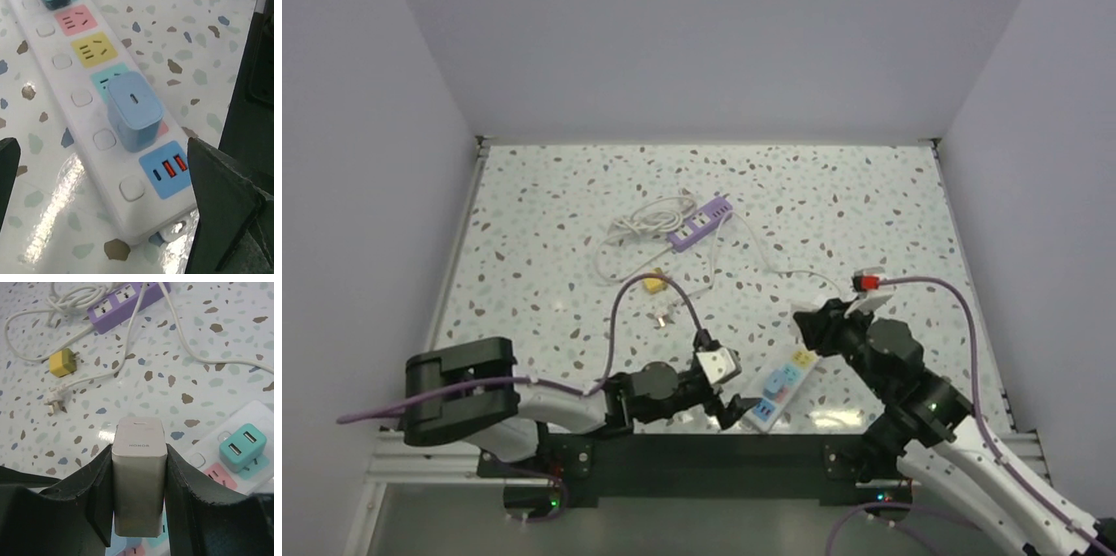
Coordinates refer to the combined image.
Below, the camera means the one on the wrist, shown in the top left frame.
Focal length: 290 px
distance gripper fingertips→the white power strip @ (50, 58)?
137 millimeters.

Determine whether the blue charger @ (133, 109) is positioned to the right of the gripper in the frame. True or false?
True.

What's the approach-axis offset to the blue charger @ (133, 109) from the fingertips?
38 millimeters.

